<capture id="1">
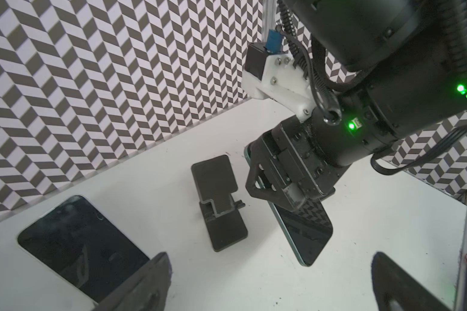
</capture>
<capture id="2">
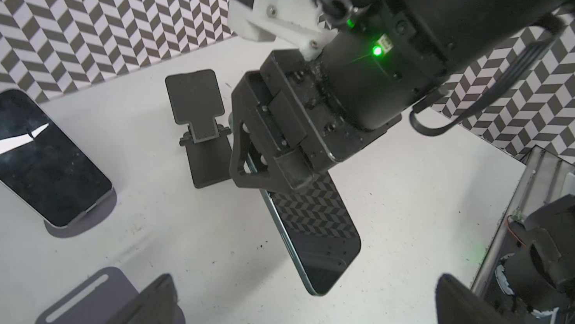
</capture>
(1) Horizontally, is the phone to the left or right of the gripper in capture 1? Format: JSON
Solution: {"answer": "right"}
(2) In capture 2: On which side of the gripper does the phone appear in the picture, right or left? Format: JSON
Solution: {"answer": "left"}
